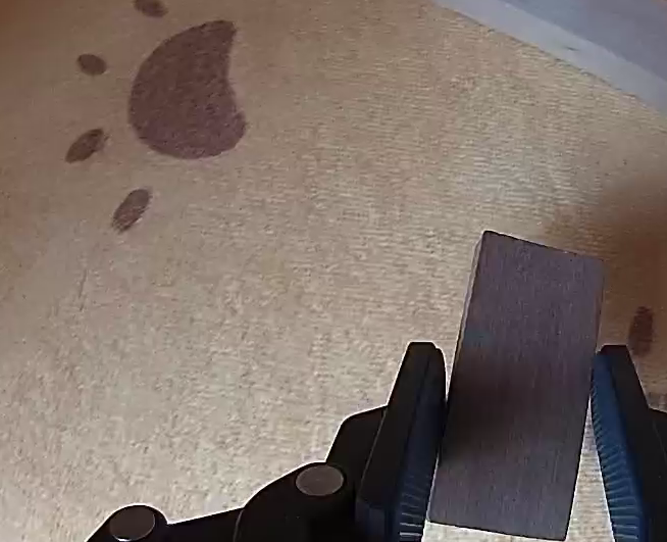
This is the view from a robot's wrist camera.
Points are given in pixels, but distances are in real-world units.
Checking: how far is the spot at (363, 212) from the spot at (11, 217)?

4.2 in.

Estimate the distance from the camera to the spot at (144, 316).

6.4 in.

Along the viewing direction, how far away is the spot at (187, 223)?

6.6 in.

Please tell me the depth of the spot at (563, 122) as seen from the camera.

6.6 in.

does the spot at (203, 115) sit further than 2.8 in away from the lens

Yes.

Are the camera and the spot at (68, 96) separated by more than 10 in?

No.

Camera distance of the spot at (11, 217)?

6.7 in.

